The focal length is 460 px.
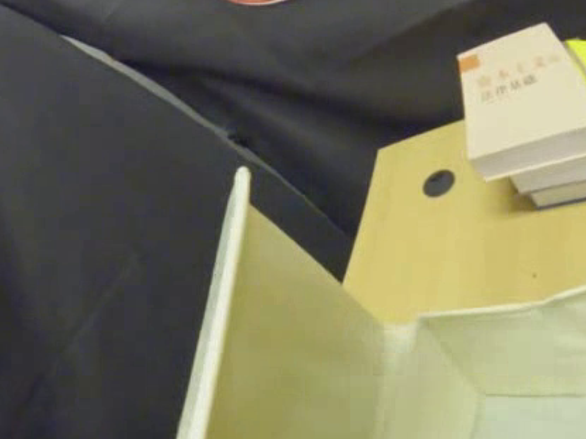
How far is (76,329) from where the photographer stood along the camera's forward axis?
822 millimetres

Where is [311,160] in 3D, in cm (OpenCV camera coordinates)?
(4.9, -16.4, 111.8)

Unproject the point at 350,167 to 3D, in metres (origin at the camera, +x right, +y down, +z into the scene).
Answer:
(0.140, -0.144, 1.093)

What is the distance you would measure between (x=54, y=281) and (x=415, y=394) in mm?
753

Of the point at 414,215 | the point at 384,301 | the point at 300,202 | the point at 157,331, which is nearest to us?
the point at 384,301

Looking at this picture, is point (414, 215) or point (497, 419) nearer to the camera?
point (497, 419)

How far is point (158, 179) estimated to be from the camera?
3.121 feet

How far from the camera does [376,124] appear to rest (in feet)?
3.19

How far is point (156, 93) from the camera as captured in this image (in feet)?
3.22

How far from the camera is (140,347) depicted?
0.88m

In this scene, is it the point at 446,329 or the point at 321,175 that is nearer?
the point at 446,329

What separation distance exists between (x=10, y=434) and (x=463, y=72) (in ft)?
3.69

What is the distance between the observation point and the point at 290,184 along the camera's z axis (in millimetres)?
1212

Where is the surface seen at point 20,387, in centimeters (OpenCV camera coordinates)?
(-53.2, 37.1, 74.2)

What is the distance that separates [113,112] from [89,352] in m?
0.59

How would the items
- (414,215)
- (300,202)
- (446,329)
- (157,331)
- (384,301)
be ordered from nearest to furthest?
(446,329)
(384,301)
(414,215)
(157,331)
(300,202)

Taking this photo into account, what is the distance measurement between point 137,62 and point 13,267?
60.8cm

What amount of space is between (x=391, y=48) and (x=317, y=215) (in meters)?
0.51

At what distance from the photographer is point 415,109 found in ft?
2.95

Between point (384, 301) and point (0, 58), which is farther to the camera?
point (0, 58)

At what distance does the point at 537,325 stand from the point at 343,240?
90.3 cm

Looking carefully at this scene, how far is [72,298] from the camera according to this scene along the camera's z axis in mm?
827

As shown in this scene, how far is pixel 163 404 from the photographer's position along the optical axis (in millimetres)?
884
